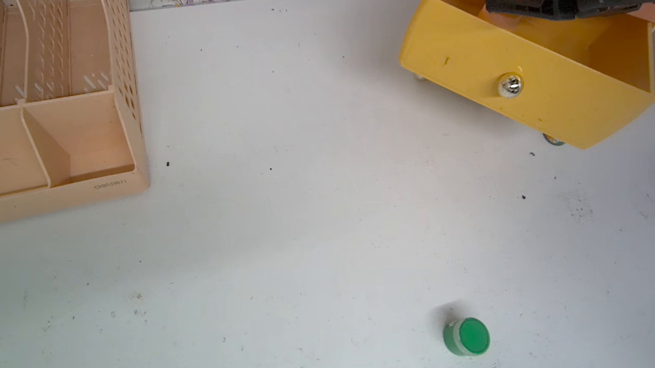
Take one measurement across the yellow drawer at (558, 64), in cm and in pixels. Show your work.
True size ~ 22.1 cm
Edge pixels: (415, 13), (654, 99)
Size in the image = sqrt((654 - 415)**2 + (99 - 13)**2) = 254 px
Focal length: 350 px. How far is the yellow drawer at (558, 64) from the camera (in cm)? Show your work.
Distance from the camera = focal length * true size / size in the image = 350 * 22.1 / 254 = 30.5 cm
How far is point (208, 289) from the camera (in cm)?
36.9
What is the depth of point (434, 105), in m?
0.506
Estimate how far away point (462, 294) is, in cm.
39.5
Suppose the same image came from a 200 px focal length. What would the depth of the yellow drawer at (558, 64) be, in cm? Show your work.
Distance from the camera = focal length * true size / size in the image = 200 * 22.1 / 254 = 17.4 cm
